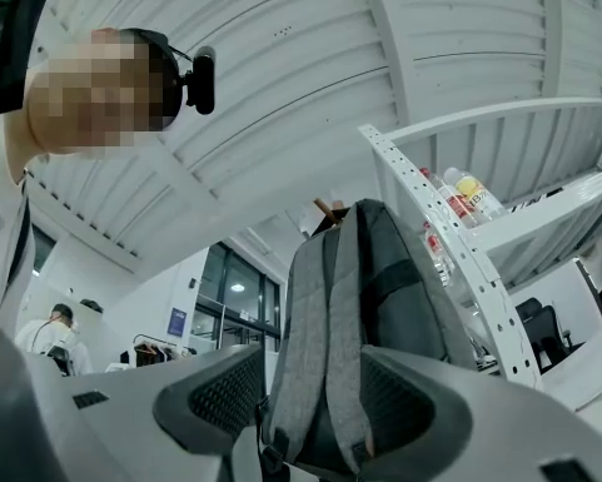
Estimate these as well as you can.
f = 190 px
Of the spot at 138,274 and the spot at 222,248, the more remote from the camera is the spot at 222,248.
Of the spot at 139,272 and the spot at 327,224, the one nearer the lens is the spot at 327,224.
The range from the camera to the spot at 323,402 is 16 centimetres.
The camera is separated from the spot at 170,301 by 287 centimetres.
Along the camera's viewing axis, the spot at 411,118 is 111 centimetres out.
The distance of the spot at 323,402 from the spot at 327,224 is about 35 centimetres.
